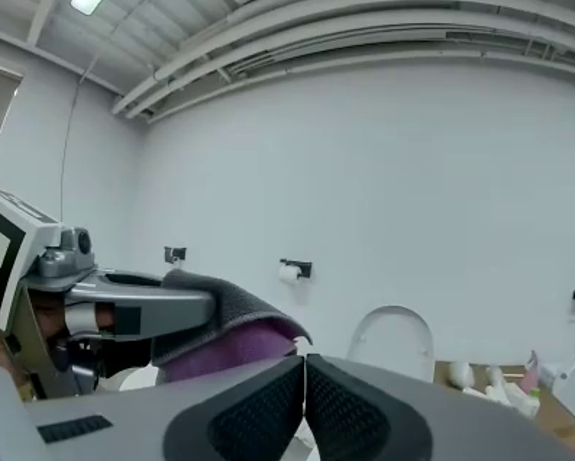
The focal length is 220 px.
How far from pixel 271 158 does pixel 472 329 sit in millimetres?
1592

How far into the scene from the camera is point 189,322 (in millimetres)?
156

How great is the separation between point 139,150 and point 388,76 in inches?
107.18

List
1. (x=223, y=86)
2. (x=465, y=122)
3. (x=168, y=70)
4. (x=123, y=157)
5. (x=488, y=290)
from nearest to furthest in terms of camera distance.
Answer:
(x=488, y=290), (x=465, y=122), (x=168, y=70), (x=223, y=86), (x=123, y=157)

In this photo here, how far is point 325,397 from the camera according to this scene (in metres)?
0.08

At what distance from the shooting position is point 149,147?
2.31 metres

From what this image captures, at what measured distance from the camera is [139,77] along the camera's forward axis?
6.208 feet

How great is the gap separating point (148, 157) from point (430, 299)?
116.34 inches

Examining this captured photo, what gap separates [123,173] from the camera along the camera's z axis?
2.24 meters

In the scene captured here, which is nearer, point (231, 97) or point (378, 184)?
point (378, 184)

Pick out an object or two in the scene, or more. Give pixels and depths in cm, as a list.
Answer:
- cloth [228,328]: 16.1 cm
- raised lid [394,341]: 76.7 cm

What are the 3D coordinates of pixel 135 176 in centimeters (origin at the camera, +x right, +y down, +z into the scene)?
(-183.5, -67.6, 236.7)

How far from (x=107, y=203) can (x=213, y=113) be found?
60.31 inches

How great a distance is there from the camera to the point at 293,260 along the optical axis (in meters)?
1.32

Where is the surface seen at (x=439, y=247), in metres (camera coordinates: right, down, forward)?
(0.776, 0.075, 0.968)

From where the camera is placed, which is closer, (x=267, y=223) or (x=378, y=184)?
(x=378, y=184)

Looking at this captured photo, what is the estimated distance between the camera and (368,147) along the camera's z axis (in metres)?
1.21

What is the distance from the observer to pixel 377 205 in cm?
114.1
